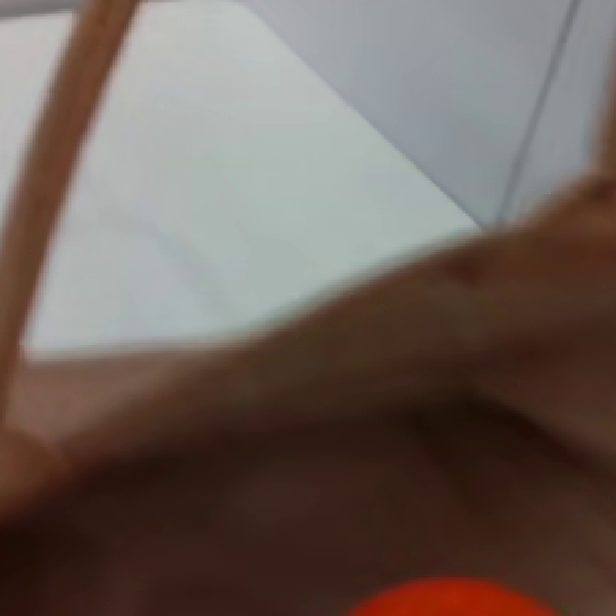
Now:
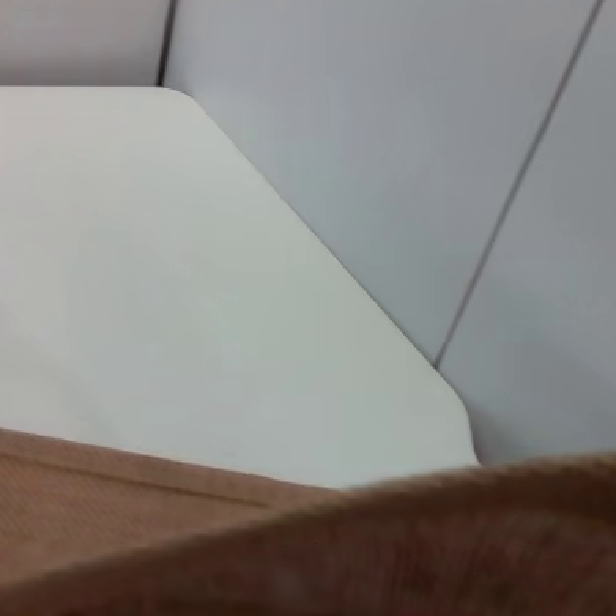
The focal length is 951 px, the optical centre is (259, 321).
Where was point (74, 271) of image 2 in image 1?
[171, 185]
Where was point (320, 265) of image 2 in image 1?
[382, 155]
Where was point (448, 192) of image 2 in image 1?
[494, 79]
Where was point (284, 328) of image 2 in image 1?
[357, 216]
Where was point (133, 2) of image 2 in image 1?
out of view
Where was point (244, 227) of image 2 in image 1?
[310, 128]
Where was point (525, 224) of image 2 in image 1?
[565, 103]
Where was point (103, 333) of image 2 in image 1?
[204, 236]
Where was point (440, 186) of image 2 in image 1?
[487, 74]
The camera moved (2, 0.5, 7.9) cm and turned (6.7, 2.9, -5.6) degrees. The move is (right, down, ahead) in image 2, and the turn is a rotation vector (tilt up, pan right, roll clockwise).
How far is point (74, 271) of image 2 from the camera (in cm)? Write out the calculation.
Same point in image 1: (171, 185)
Lens distortion: small
With the camera's turn undone = (171, 185) rotated by (-6.7, -2.9, 5.6) degrees = (132, 286)
Shift in x = 132 − 74 = 58 px
Pixels from centre = 132 − 259 = -127 px
Depth = (focal length × move right − pixels from centre × move ahead) ÷ shift = (951 × 2 − (-127) × 7.9) ÷ 58 = (1902 − (-1003.3)) ÷ 58 = 2905.3 ÷ 58 = 50.1 cm
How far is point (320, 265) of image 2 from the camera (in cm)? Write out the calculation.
Same point in image 1: (382, 155)
Lens distortion: small
With the camera's turn undone = (382, 155) rotated by (-6.7, -2.9, 5.6) degrees = (342, 278)
Shift in x = 342 − 320 = 22 px
Pixels from centre = 342 − 259 = 83 px
Depth = (focal length × move right − pixels from centre × move ahead) ÷ shift = (951 × 2 − 83 × 7.9) ÷ 22 = (1902 − 655.7) ÷ 22 = 1246.3 ÷ 22 = 56.6 cm
